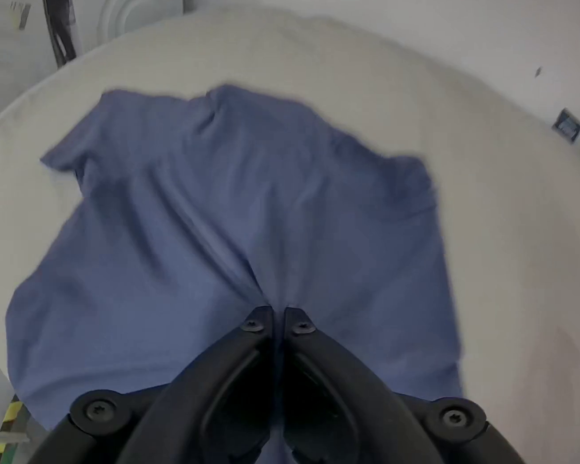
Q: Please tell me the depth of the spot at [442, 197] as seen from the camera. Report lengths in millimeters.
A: Approximately 253 mm.
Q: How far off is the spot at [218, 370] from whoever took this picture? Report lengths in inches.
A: Roughly 2.6 in from the viewpoint.
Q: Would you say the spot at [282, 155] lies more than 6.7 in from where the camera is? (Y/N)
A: Y
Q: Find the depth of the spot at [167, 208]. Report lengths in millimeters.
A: 194 mm or so.
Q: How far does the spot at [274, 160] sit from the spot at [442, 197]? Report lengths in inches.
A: I get 7.6 in.
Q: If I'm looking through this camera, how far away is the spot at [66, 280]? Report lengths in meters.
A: Estimated at 0.147 m.
